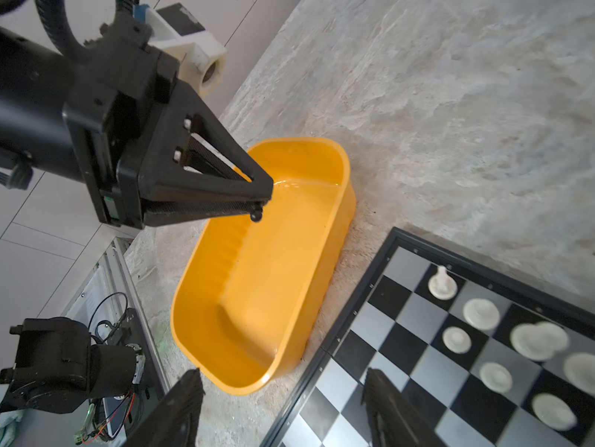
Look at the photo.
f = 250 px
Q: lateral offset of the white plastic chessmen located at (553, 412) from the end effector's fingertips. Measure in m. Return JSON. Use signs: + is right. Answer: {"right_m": 0.160}
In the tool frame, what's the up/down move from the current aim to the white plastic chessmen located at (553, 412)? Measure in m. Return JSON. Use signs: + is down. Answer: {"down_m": 0.060}
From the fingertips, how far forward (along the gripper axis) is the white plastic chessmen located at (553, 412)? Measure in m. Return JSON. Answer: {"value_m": 0.025}
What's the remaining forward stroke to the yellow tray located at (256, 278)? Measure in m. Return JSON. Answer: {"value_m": 0.208}
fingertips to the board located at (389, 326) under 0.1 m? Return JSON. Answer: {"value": false}
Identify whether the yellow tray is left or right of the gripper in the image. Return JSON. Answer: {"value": "left"}
